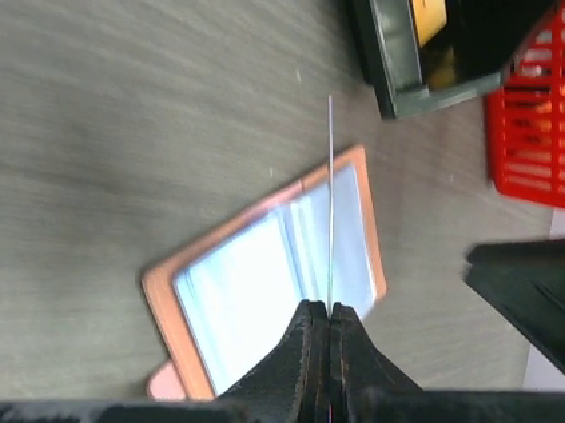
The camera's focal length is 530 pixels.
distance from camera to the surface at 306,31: 27.1 cm
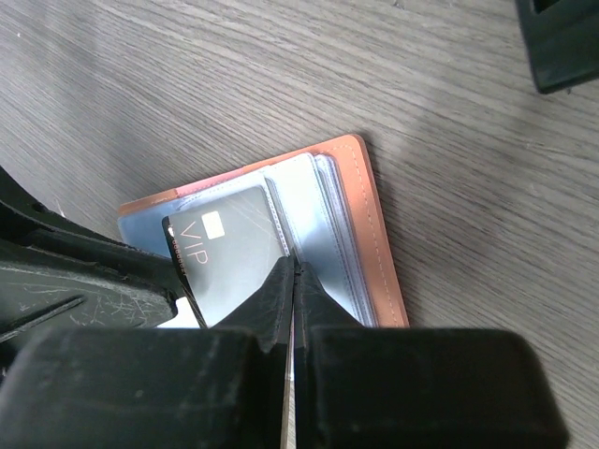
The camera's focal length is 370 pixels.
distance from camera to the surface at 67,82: 22.4 cm
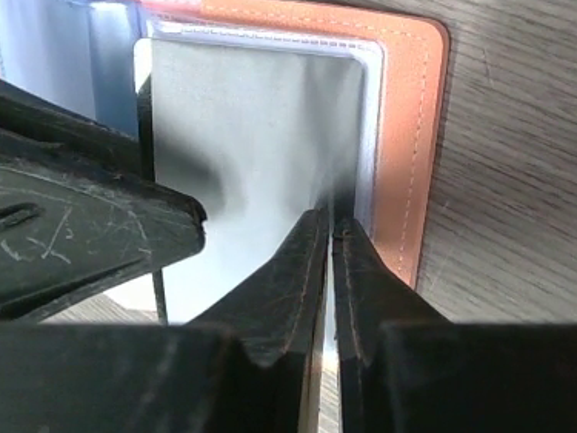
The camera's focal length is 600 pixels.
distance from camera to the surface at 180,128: 15.1 cm
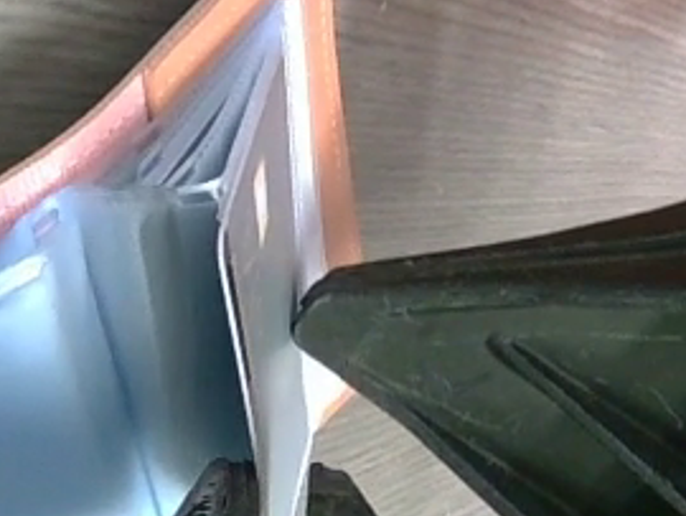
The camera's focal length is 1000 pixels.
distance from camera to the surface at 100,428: 14.7 cm
